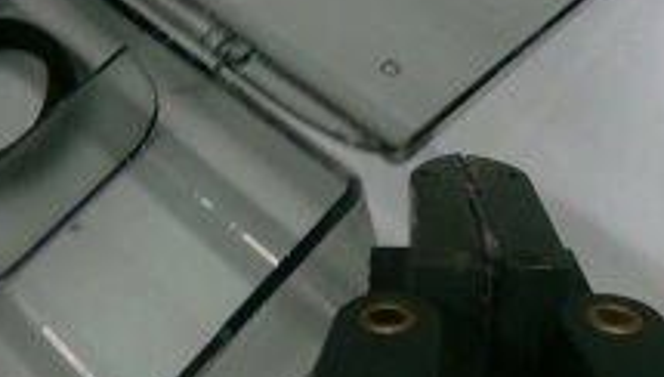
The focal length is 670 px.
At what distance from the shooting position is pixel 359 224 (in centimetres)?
13.2

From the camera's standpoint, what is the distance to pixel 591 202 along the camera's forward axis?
127 mm

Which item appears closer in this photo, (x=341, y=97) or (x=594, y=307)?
(x=594, y=307)

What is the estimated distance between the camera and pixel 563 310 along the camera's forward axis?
0.069 metres

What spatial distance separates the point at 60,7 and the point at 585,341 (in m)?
0.151

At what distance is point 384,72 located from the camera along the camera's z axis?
0.484ft

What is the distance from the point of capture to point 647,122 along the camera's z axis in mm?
132

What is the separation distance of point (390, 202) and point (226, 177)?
0.035 m

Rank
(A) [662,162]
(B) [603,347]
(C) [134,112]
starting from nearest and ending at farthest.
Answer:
(B) [603,347] < (A) [662,162] < (C) [134,112]

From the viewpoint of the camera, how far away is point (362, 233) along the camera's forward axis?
0.433 ft

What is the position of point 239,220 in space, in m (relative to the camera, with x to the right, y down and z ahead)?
(-0.018, 0.006, 0.138)

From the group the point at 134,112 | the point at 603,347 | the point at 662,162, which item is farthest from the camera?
the point at 134,112

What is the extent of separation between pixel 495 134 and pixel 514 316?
0.231 ft

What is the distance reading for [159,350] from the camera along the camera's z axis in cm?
13.0

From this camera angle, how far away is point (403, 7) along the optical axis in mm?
153

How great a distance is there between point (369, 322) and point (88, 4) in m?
0.132

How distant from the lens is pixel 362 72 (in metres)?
0.148

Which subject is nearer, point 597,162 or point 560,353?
point 560,353

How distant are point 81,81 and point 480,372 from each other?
117mm

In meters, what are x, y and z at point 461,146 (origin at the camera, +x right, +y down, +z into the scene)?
(0.027, -0.009, 0.138)

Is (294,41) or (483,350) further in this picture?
(294,41)

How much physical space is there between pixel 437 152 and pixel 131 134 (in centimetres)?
6.6

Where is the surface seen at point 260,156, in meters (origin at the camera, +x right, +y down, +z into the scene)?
(-0.014, -0.007, 0.143)
